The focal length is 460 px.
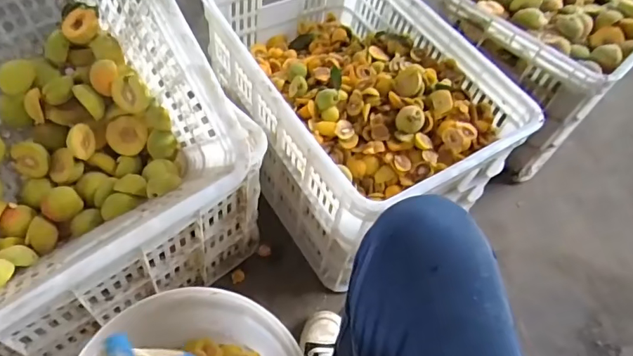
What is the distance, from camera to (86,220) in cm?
59.5

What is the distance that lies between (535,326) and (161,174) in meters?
0.684

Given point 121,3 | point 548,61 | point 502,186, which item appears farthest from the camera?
point 502,186

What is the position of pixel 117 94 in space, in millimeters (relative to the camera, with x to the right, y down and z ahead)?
(-270, -112, 609)

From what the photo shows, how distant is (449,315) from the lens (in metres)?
0.344

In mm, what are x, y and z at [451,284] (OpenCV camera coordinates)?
(102, 82, 350)

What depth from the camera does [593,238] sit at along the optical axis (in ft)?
3.167

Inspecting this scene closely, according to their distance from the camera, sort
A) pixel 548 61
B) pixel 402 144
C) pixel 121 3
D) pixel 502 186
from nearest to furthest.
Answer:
pixel 121 3 → pixel 402 144 → pixel 548 61 → pixel 502 186

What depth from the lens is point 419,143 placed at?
0.719 m

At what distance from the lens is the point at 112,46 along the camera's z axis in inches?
24.47

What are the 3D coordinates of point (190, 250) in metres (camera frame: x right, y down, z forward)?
(-0.183, 0.104, 0.643)

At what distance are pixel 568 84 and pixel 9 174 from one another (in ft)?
2.912

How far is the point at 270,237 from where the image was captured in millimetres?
858

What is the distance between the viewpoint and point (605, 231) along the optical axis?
3.343 ft

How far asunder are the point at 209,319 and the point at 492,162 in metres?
0.508

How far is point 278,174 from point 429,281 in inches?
19.40

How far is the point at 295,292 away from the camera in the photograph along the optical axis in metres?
0.829

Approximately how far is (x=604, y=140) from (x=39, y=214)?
1183 mm

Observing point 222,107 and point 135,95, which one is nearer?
point 222,107

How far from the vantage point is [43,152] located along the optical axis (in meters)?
0.618

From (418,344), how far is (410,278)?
0.050 metres

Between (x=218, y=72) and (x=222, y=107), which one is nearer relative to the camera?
(x=222, y=107)

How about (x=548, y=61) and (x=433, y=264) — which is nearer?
(x=433, y=264)
